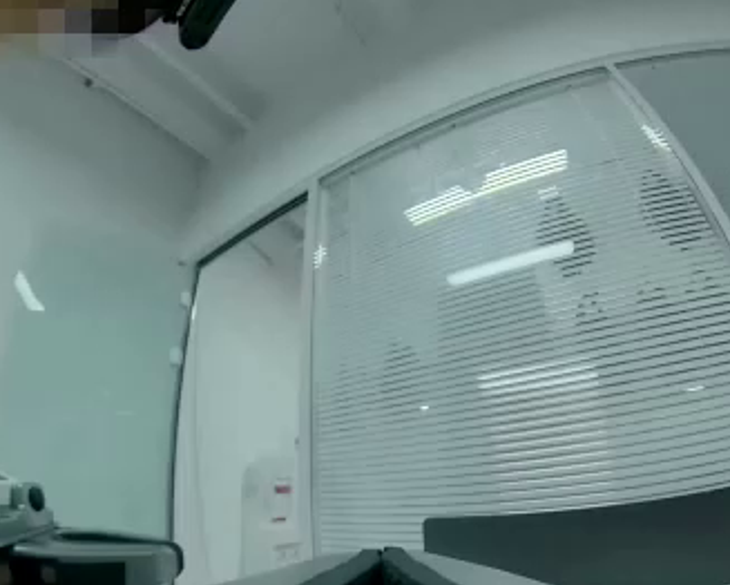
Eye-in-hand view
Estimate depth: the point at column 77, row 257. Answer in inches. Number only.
55.4
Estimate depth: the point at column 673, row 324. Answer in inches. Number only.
24.3
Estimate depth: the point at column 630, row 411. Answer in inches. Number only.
23.1
